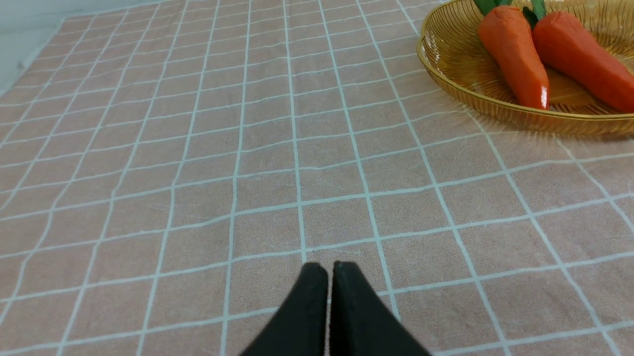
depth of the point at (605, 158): 30.8 centimetres.
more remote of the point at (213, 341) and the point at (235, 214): The point at (235, 214).
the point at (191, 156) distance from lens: 37.7 centimetres.
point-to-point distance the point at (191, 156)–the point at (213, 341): 17.7 centimetres.
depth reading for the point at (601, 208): 27.6 centimetres.
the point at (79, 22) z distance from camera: 66.7 centimetres.
